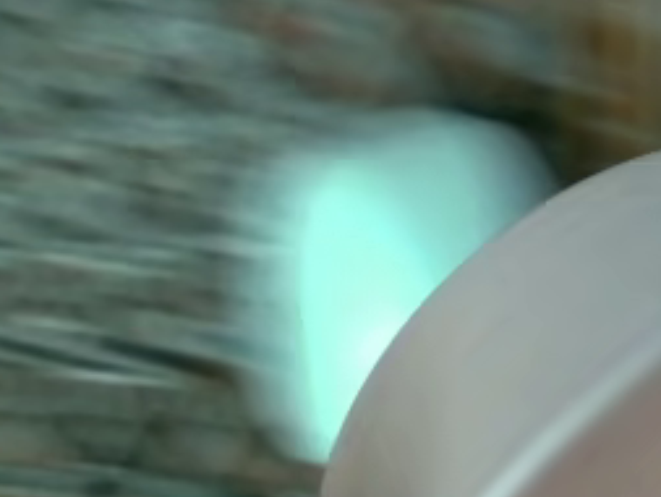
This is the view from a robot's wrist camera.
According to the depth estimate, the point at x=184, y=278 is 356 millimetres from the camera.
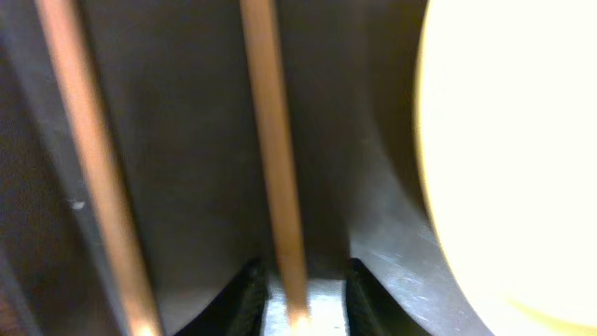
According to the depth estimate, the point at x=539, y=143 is 93 millimetres from the camera.
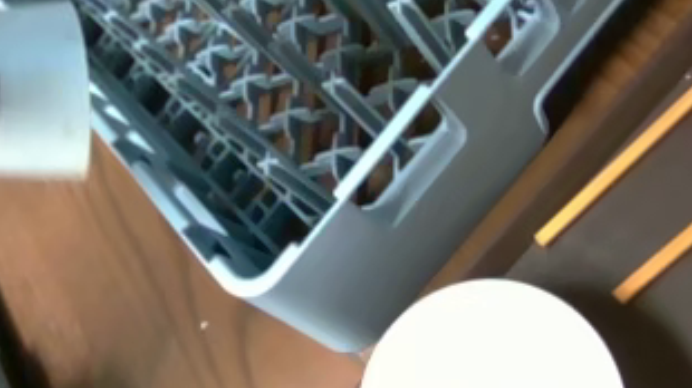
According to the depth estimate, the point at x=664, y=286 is 345 millimetres from the camera.
